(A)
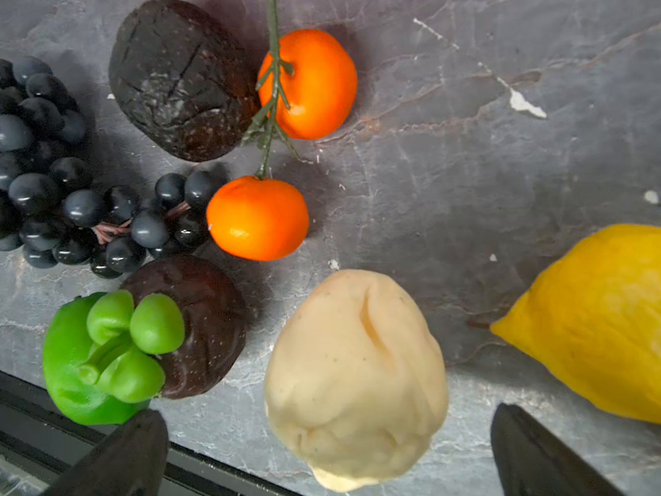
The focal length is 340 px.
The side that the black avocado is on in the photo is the left.
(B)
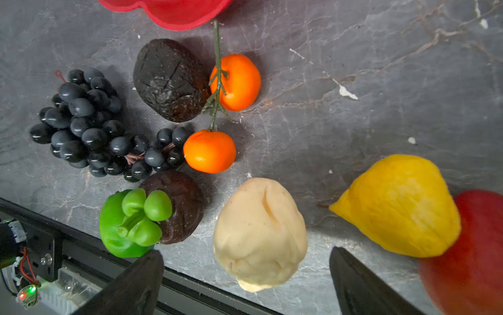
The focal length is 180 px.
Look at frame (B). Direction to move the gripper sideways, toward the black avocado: left.
